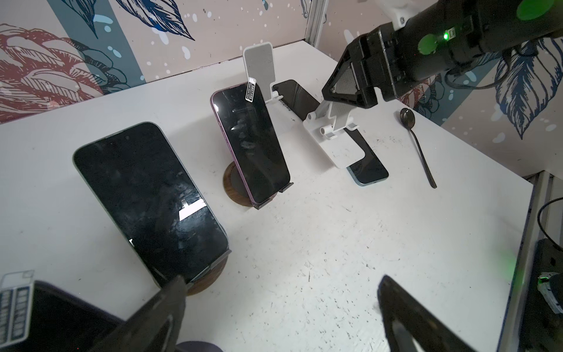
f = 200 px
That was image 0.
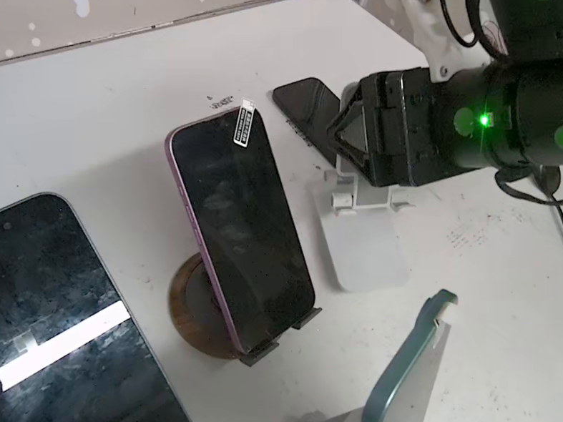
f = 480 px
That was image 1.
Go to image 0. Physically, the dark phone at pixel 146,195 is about 0.182 metres in length.
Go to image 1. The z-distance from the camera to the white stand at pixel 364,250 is 0.446 metres.
